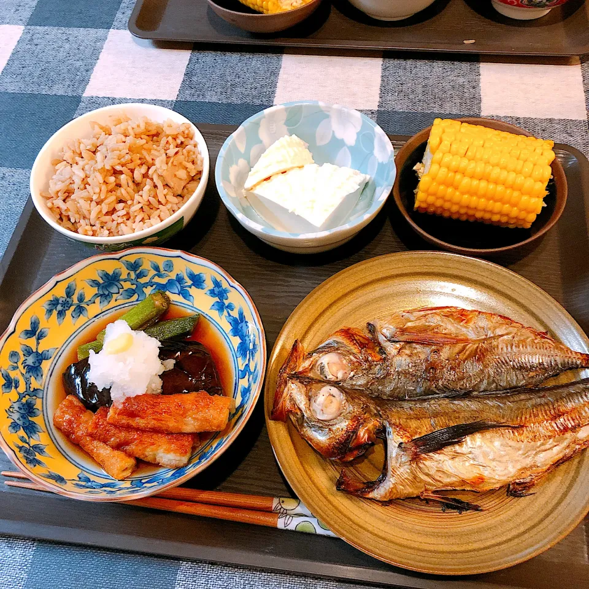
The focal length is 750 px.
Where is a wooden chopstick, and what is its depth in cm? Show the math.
Location: (206, 505)
Edge pixels: (0, 473), (334, 534)
Span in the image = sqrt((334 - 0)^2 + (534 - 473)^2) = 340 px
Actual span ≈ 19.5 cm
Distance = focal length * actual span / span in the image = 750 * 19.5 / 340 = 43.0 cm
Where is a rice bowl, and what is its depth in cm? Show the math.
Location: (121, 176)
Edge pixels: (32, 196), (207, 157)
Span in the image = sqrt((207 - 32)^2 + (196 - 157)^2) = 179 px
Actual span ≈ 11.9 cm
Distance = focal length * actual span / span in the image = 750 * 11.9 / 179 = 49.9 cm
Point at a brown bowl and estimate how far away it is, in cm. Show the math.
Location: (470, 229)
Edge pixels: (392, 187), (553, 224)
Span in the image = sqrt((553 - 392)^2 + (224 - 187)^2) = 165 px
Actual span ≈ 11.1 cm
Distance = focal length * actual span / span in the image = 750 * 11.1 / 165 = 50.5 cm
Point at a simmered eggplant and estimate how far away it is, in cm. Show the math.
Location: (172, 379)
Edge pixels: (64, 388), (215, 367)
Span in the image = sqrt((215 - 64)^2 + (388 - 367)^2) = 152 px
Actual span ≈ 9.3 cm
Distance = focal length * actual span / span in the image = 750 * 9.3 / 152 = 45.9 cm
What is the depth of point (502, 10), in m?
0.614
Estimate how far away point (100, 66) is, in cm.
67.0
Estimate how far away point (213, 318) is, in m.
0.481
